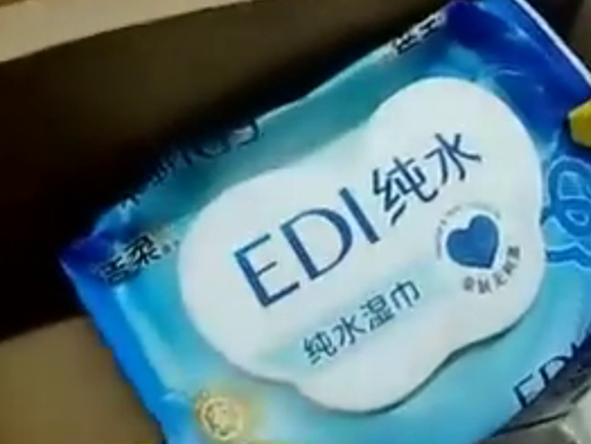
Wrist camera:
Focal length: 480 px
Question: From where this photo was taken, how far away is the surface at [504, 249]?
A: 4 centimeters
B: 12 centimeters
C: 7 centimeters
Answer: B

Question: Can you estimate how far the surface at [413, 14] is from the surface at [310, 233]?
A: 4 centimeters
B: 7 centimeters
Answer: B

Question: What is the distance between the camera and the surface at [526, 80]?
A: 14 centimeters
B: 25 centimeters
Answer: A

Question: Find the distance between the surface at [413, 14] and the camera.
A: 9 centimeters
B: 13 centimeters
C: 27 centimeters
D: 19 centimeters
Answer: B

Question: Please report the distance between the lens and the surface at [348, 406].
A: 12 centimeters
B: 6 centimeters
Answer: A

